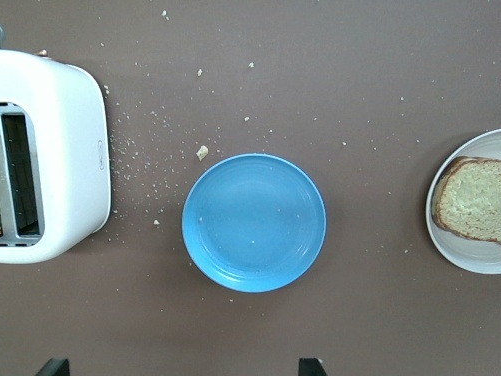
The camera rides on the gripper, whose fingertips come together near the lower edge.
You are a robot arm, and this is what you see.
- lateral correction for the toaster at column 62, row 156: Left.
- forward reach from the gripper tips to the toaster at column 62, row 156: 247 mm.
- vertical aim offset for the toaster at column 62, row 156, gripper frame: Up 107 mm.
